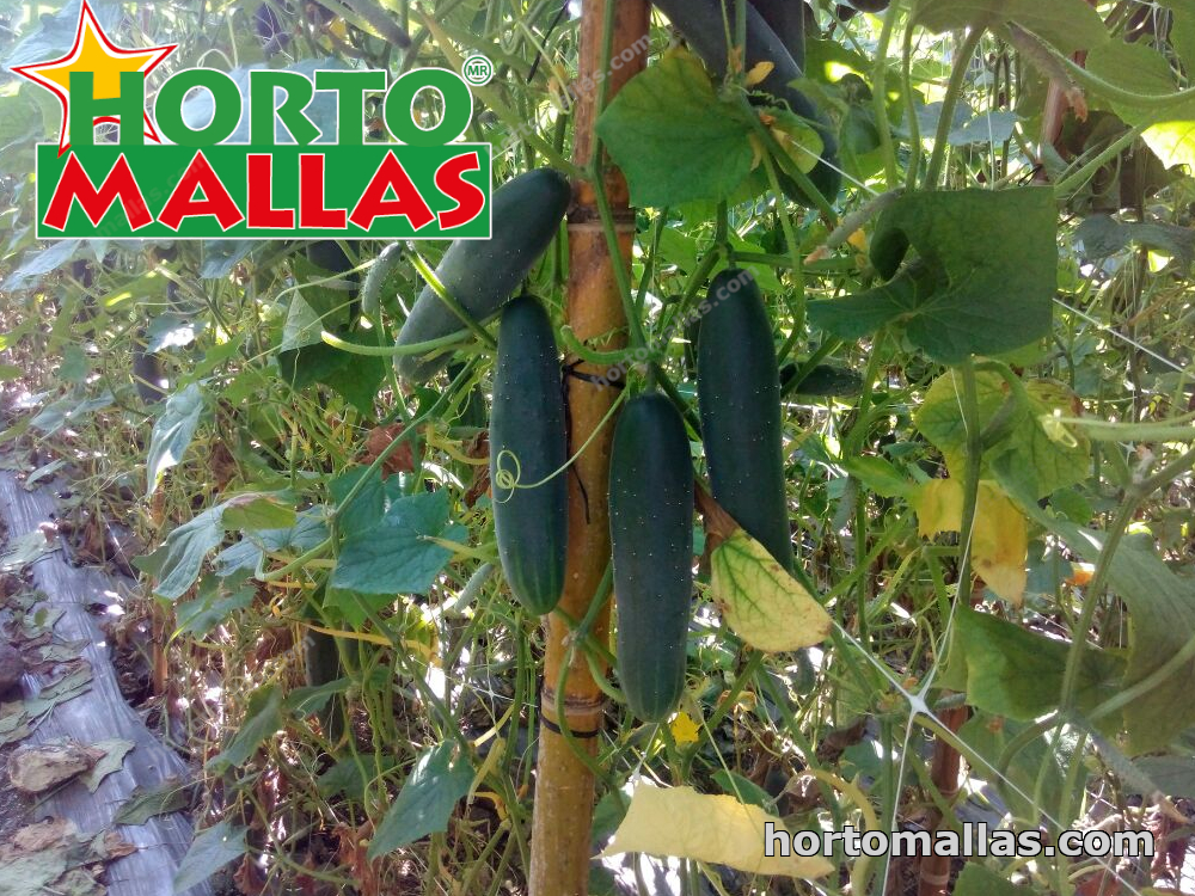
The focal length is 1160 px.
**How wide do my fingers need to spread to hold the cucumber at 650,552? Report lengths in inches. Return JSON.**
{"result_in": 2.0}

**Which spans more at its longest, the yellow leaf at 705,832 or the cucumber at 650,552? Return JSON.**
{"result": "cucumber"}

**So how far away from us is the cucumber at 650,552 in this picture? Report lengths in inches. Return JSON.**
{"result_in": 30.4}

